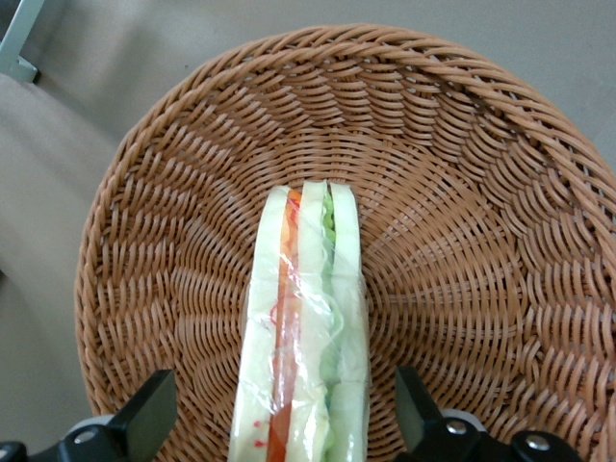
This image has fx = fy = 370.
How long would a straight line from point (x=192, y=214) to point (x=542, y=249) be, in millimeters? 210 mm
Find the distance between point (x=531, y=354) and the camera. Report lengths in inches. 7.7 in
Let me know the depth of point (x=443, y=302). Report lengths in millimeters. 213 mm
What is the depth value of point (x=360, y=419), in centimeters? 13.2 cm
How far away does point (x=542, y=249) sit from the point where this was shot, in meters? 0.185 m
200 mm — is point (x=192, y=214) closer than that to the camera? No
